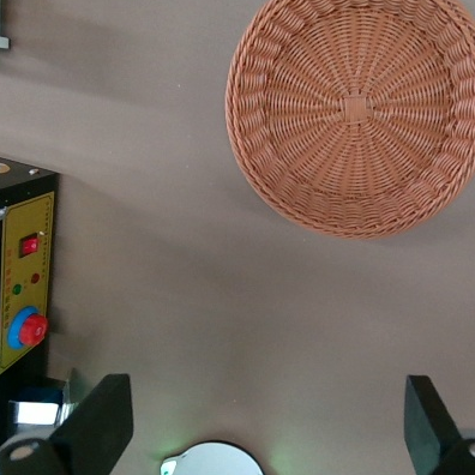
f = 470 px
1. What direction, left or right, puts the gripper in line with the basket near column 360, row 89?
right
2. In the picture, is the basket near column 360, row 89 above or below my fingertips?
above
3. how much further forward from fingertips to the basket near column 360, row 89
41.0 cm
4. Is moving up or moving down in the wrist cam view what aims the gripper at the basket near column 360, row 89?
up
